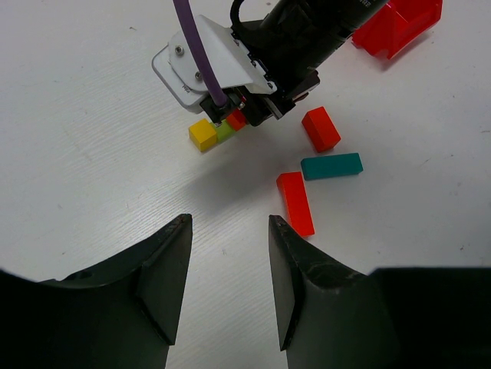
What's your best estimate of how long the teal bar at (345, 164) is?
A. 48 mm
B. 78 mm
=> B
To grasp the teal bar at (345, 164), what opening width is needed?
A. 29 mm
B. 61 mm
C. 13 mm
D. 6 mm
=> A
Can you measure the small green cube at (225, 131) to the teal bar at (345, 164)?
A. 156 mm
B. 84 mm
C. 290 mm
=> A
